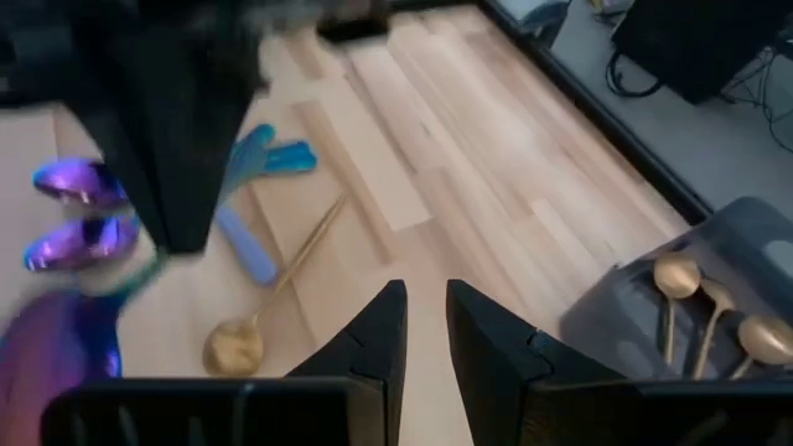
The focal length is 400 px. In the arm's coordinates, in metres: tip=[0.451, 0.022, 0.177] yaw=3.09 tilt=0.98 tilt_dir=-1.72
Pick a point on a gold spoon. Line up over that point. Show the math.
Gold spoon: at (232, 346)
Spot straight below the gripper: (371, 416)
Offset right in the picture ≈ -0.094 m
Offset up in the picture ≈ 0.037 m
Picture right, in the arm's axes = (cos(yaw), sin(yaw)) = (cos(3.09), sin(3.09)) = (-0.999, 0.052)
Picture up, in the arm's axes = (-sin(yaw), cos(yaw)) = (-0.052, -0.999)
Move = offset right × picture right + offset up × picture up = -0.094 × (-0.999, 0.052) + 0.037 × (-0.052, -0.999) = (0.092, -0.042) m
New position = tip + move = (0.451, 0.022) + (0.092, -0.042) = (0.543, -0.020) m
Length of the move = √(0.092² + (-0.042)²) = 0.101 m
Already lined up (within 0.02 m)? 0.101 ≥ 0.02, so no
